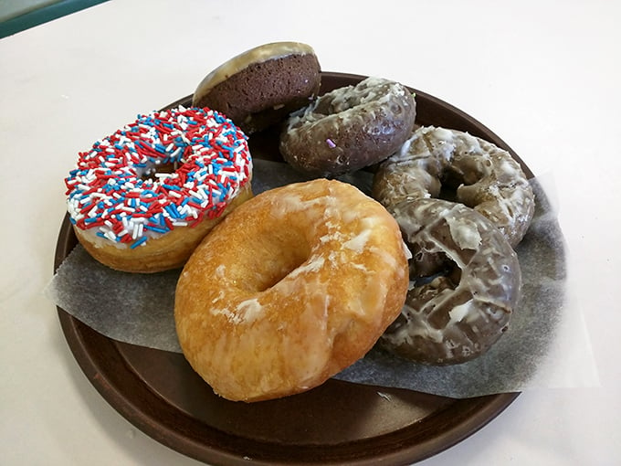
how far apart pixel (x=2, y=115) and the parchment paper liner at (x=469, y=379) 347 mm.
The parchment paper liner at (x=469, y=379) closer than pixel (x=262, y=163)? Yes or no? Yes.
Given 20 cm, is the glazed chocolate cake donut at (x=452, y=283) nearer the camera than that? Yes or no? No.
